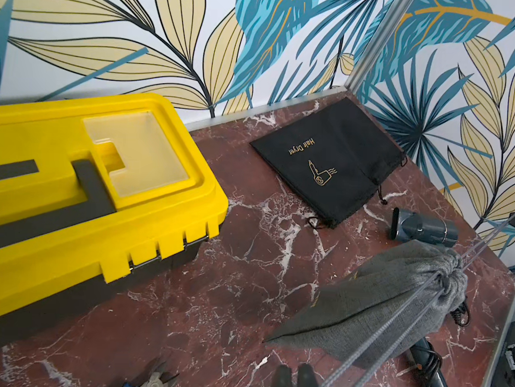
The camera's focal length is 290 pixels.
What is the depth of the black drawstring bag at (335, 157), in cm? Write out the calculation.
Physical span: about 24.6 cm
Edge pixels: (299, 119), (371, 196)
Span in the image = sqrt((371 - 299)^2 + (196 - 119)^2) = 105 px
Distance = focal length * physical span / span in the image = 290 * 24.6 / 105 = 67.9 cm
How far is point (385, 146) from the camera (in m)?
0.808
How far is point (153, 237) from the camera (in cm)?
28.3
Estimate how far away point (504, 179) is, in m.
0.783
